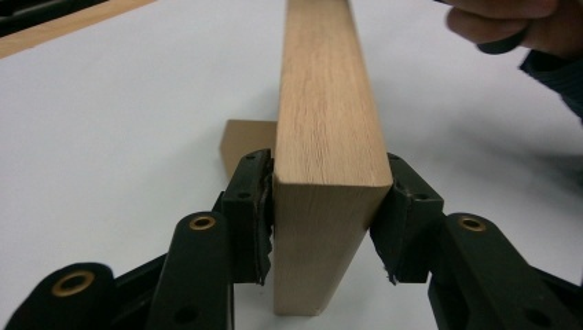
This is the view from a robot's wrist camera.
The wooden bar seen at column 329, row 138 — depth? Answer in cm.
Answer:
6.9 centimetres
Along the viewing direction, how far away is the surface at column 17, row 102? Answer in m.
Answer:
0.263 metres
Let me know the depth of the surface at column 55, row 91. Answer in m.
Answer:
0.274 metres
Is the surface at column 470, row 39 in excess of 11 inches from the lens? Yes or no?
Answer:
no
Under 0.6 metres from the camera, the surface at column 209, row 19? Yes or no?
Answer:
yes
